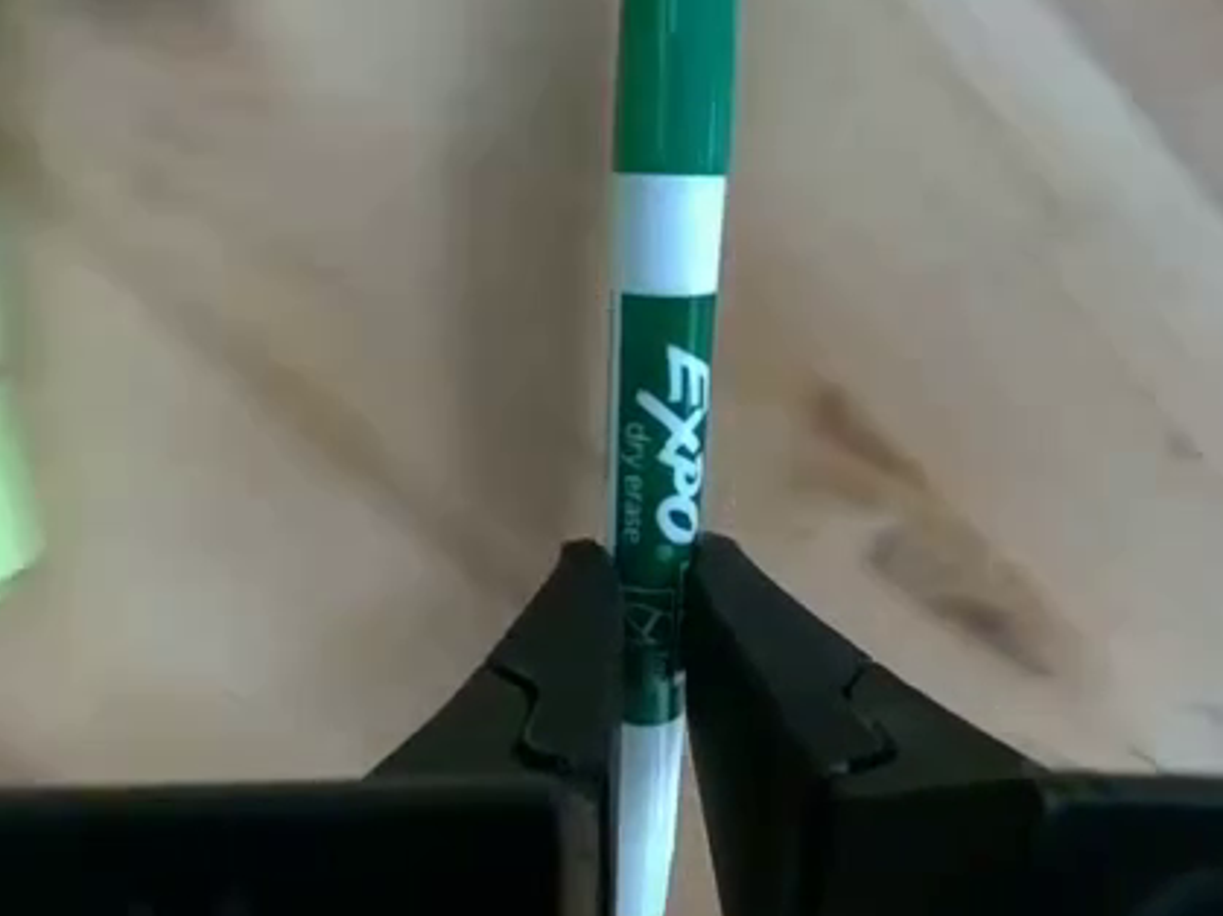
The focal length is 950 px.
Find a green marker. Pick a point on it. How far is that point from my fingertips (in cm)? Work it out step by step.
Where the fingertips would meet: at (656, 579), depth ≈ 10.9 cm
Green marker: at (675, 91), depth ≈ 9.0 cm
Forward = object depth - fingertip depth = 9.0 - 10.9 = -1.9 cm
Right of the fingertips ≈ 0.0 cm
Down from the fingertips ≈ -5.0 cm
Distance = √(forward² + right² + down²) = √((-1.9)² + 0.0² + (-5.0)²) = 5.3 cm
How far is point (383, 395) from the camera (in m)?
0.120
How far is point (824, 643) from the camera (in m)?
0.077
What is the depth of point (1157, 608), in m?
0.124
